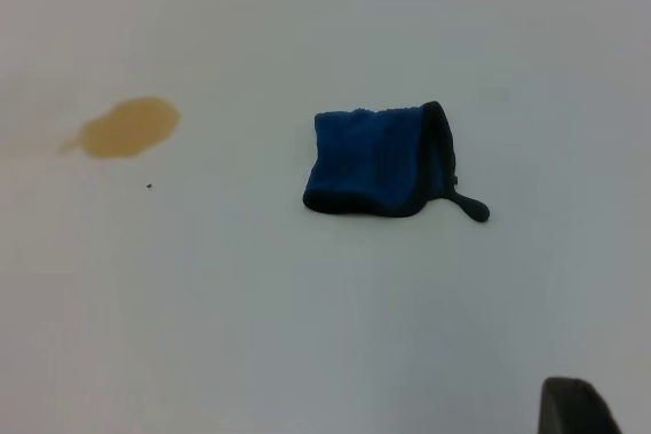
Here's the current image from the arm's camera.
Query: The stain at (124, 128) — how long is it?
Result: Physically, the stain at (124, 128) is about 8.6 cm in length.
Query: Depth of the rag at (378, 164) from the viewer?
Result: The distance from the camera to the rag at (378, 164) is 57.4 cm.
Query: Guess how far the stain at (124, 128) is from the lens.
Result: The stain at (124, 128) sits 62.1 cm from the camera.
